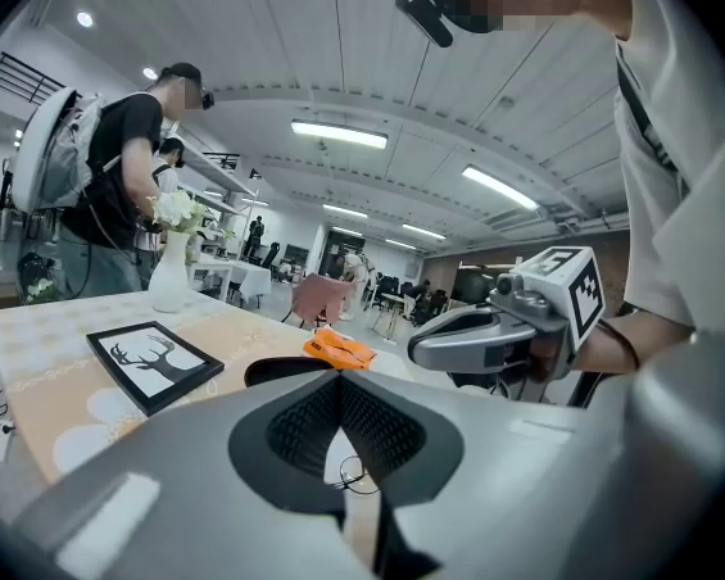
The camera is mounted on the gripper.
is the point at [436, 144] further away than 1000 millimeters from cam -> Yes.
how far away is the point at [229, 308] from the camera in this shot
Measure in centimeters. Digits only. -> 50.1
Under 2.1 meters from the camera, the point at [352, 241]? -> No.
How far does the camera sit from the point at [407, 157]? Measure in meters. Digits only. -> 2.318
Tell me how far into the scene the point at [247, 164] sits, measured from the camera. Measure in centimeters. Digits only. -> 272.4
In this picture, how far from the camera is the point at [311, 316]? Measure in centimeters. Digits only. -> 203.6
